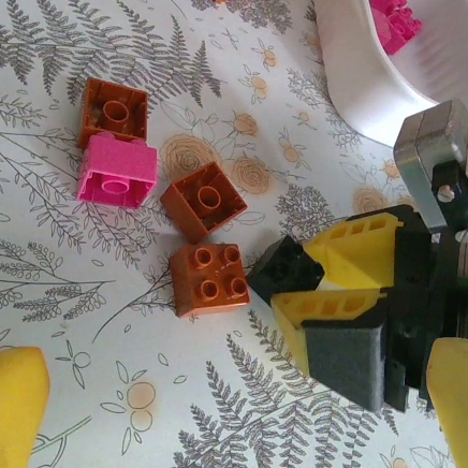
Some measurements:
Query: Would it be a mistake to describe the black block near <283, 269> as being to the right of the pink block near <119, 167> in this photo?
Result: No
Query: Which way do you tap the black block near <283, 269>, right or left in this view, to open the gap between it and the pink block near <119, 167>?
Result: Right
Query: Scrolling through this picture from its upper end, which of the black block near <283, 269> or the pink block near <119, 167> do you come across first?
Result: The pink block
